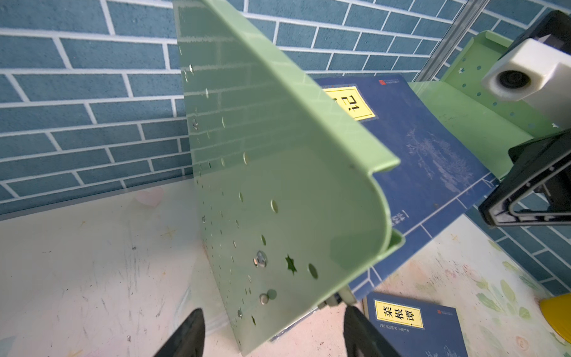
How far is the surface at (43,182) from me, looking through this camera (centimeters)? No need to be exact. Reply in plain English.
Its depth is about 35 centimeters.
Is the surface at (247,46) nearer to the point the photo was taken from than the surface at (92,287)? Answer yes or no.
Yes.
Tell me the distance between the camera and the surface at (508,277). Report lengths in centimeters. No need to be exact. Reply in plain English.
Its depth is about 55 centimeters.
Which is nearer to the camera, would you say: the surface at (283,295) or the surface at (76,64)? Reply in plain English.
The surface at (283,295) is closer to the camera.
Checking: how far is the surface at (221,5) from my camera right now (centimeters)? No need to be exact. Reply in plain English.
Roughly 10 centimeters from the viewpoint.
